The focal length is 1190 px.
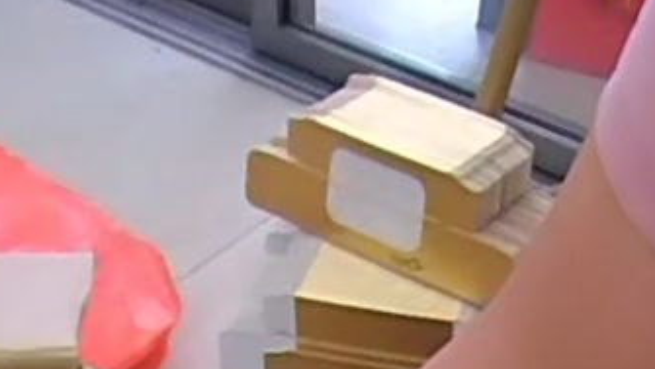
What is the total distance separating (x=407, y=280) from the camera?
0.731 m

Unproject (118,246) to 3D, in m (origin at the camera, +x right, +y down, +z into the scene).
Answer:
(-0.198, 0.059, 1.139)

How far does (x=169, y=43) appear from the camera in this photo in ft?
5.616

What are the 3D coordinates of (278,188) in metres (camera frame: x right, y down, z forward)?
(-0.032, 0.003, 0.791)

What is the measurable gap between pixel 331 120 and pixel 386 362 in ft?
0.513

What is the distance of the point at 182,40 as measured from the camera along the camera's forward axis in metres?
1.735

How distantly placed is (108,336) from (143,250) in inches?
5.01

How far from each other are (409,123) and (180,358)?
41.2 cm

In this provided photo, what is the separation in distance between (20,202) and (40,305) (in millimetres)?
212

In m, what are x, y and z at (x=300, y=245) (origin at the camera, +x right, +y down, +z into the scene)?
(-0.018, 0.041, 0.804)

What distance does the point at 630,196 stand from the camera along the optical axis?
0.261 metres

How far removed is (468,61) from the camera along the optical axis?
67.87 inches

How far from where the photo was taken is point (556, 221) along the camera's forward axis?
30.6cm

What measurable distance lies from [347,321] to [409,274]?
0.161 feet

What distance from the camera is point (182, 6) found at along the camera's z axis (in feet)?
5.845

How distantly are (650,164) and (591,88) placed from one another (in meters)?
1.339

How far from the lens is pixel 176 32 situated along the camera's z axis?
173.9 centimetres

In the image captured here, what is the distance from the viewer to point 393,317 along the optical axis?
0.719 metres
